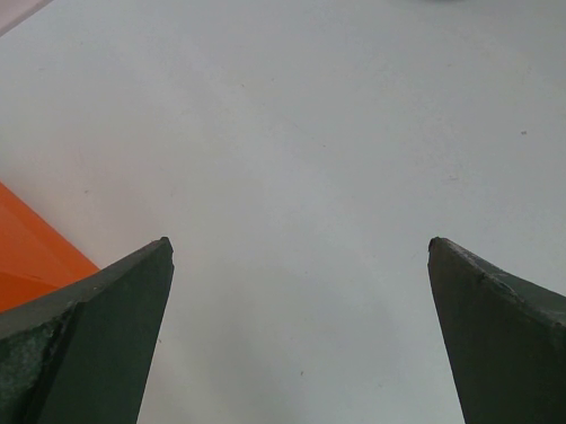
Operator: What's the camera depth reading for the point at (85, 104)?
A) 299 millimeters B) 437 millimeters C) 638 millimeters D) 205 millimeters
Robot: B)
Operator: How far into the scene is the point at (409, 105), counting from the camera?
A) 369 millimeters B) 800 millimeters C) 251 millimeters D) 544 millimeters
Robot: A)
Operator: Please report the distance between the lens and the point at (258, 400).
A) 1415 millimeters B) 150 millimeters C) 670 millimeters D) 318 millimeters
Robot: D)
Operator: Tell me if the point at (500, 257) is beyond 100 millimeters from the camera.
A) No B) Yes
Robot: B)
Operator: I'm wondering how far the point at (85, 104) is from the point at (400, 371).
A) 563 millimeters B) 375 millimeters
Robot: B)
